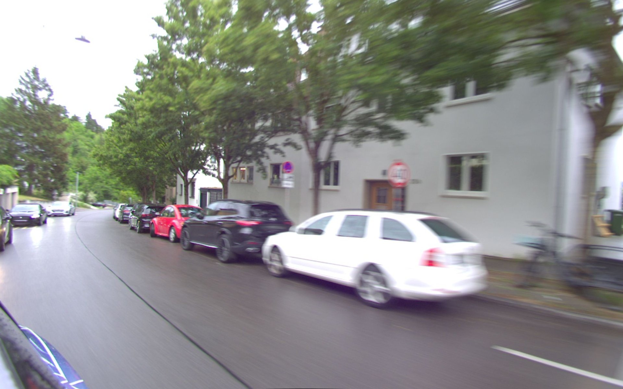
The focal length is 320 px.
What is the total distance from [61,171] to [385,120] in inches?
2470

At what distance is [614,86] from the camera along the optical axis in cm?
512

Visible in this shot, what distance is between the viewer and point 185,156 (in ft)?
66.1

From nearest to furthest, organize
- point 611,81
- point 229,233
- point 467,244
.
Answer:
point 467,244, point 611,81, point 229,233

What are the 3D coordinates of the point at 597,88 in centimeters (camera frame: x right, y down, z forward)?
(440, -154, 489)

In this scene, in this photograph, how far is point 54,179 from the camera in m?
52.9

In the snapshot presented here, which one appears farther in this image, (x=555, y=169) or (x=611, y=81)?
(x=555, y=169)

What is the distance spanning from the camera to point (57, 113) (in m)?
53.2

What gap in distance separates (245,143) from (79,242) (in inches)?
279

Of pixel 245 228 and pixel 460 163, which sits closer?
pixel 245 228

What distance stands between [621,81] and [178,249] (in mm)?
12913

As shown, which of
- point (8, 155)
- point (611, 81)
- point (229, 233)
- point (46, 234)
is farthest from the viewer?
point (8, 155)

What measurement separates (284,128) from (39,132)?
59251 millimetres

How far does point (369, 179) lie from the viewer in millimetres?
13160

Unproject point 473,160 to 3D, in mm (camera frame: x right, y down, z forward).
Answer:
(6434, -1237, 12503)

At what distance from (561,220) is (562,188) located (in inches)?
34.4

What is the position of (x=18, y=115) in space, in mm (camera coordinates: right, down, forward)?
(-43086, -11340, 48391)

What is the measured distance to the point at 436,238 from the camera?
438 cm

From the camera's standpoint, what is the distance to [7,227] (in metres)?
11.1

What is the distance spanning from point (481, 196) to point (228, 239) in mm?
7438

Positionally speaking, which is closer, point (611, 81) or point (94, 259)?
point (611, 81)

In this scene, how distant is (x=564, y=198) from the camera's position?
8466mm

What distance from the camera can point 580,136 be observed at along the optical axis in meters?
9.71
